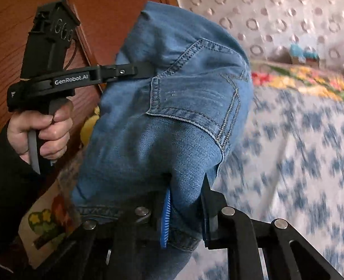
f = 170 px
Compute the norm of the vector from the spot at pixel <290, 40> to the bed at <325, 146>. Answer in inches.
It's about 71.6 inches.
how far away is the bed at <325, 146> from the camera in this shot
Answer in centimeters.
23.3 centimeters or so.
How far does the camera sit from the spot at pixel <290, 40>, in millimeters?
Approximately 1304 millimeters.
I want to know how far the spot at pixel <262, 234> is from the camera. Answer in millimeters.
Somewhere near 61 millimeters.
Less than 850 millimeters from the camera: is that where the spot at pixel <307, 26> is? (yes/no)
No
